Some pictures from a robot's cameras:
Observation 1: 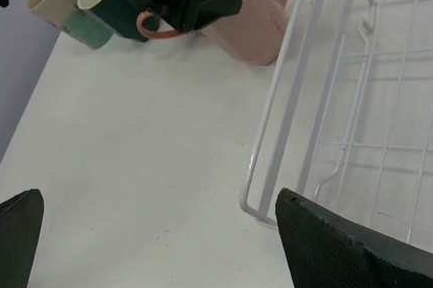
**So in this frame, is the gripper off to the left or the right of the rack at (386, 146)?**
Left

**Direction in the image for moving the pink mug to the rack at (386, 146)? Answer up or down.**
Down

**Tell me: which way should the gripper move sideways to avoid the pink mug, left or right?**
Left

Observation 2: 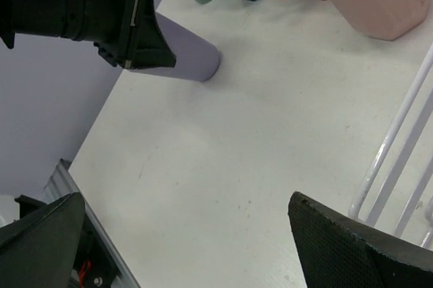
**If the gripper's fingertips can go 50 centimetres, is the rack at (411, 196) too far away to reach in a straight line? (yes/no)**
No

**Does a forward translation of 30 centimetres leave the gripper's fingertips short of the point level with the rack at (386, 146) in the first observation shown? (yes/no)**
No

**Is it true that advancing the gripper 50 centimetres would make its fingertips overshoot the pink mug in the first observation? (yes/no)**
Yes

